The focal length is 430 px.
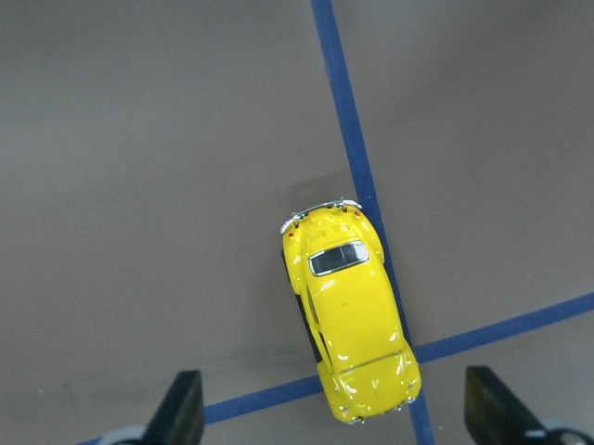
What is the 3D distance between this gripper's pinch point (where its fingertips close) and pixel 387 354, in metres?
0.044

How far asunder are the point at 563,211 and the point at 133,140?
227mm

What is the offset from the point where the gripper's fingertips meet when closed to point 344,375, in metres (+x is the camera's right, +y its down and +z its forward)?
(0.008, 0.011, 0.035)

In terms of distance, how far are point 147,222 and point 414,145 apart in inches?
5.51

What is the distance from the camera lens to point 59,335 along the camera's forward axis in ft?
0.698

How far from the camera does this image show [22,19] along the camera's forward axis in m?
0.197

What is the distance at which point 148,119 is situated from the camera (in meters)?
0.206

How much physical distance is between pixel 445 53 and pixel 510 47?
0.112 feet

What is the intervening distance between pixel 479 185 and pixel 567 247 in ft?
0.204

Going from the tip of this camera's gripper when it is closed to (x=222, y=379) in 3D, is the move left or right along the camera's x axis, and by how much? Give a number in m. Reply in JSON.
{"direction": "left", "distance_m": 0.053}

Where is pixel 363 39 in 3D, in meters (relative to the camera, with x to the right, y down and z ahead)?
(0.030, -0.089, 0.212)

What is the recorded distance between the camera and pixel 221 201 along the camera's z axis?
0.213m

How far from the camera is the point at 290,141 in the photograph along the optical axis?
21.4 centimetres

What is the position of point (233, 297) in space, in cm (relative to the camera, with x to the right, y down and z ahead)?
(-3.5, 4.0, 21.9)

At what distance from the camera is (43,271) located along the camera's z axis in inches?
8.22

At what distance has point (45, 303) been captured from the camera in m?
0.210

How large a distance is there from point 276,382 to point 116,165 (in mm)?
136

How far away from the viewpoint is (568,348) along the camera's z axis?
239 mm

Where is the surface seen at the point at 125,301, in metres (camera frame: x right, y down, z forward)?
(-0.088, 0.041, 0.214)

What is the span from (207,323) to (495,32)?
20.8 cm

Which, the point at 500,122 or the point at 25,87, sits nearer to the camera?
the point at 25,87

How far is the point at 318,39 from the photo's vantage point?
0.690 ft

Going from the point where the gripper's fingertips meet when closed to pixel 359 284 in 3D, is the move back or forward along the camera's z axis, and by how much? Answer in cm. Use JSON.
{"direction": "forward", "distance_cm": 2.8}
